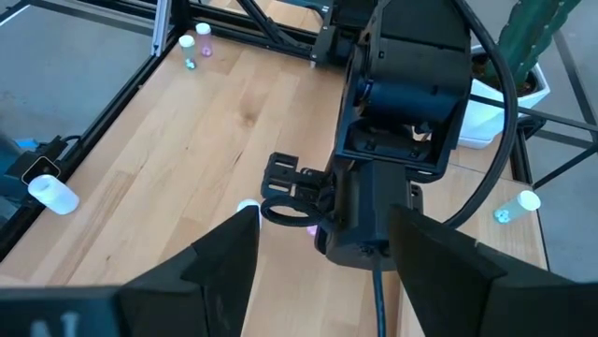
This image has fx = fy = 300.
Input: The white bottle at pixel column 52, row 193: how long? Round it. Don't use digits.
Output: Six centimetres
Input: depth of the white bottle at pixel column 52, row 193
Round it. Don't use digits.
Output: Forty centimetres
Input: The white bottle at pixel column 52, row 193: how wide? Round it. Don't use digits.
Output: Three centimetres
